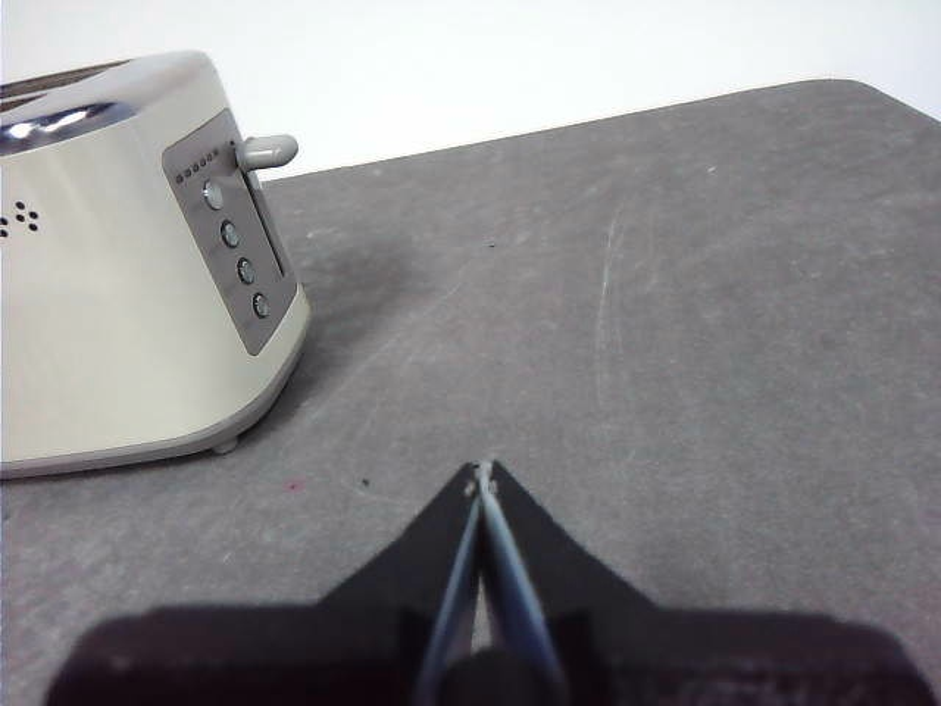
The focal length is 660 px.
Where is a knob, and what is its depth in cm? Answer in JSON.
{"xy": [259, 153], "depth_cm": 33.9}
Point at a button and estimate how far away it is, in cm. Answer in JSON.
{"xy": [210, 190], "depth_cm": 32.2}
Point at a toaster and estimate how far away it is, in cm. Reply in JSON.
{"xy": [158, 309], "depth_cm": 30.2}
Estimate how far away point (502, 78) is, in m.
0.712
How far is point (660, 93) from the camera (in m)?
0.714
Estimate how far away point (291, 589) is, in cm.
27.1
